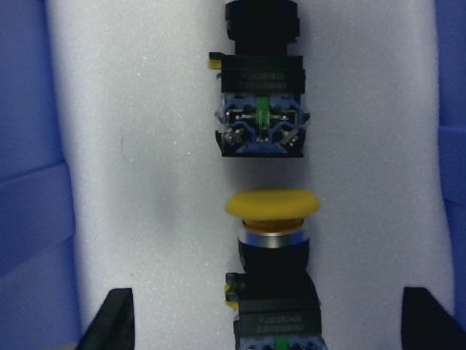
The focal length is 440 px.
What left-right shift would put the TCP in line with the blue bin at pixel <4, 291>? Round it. left 4 inches
